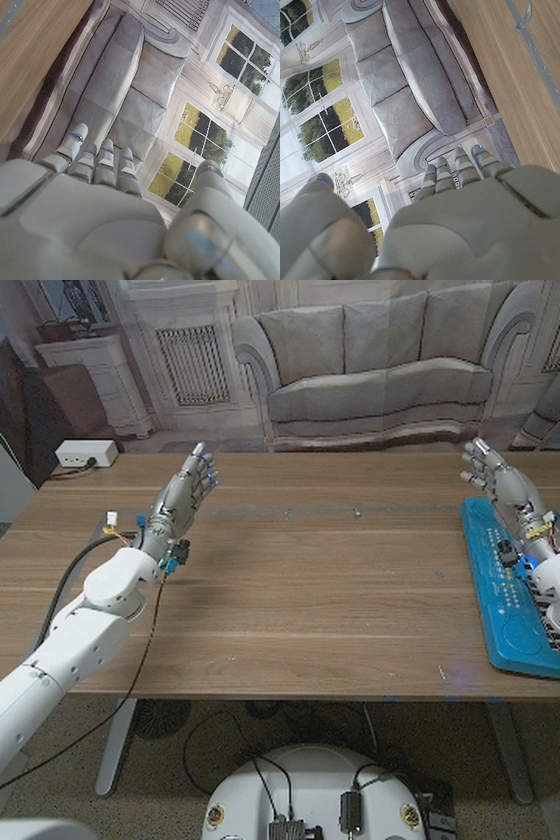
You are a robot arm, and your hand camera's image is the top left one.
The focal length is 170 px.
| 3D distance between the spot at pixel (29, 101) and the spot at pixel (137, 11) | 17.3 in |
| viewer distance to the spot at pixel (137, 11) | 23.0 in |
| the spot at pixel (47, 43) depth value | 16.3 in |
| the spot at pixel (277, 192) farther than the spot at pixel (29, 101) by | 29.1 in |
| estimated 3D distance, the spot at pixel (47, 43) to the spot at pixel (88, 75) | 5.4 in |
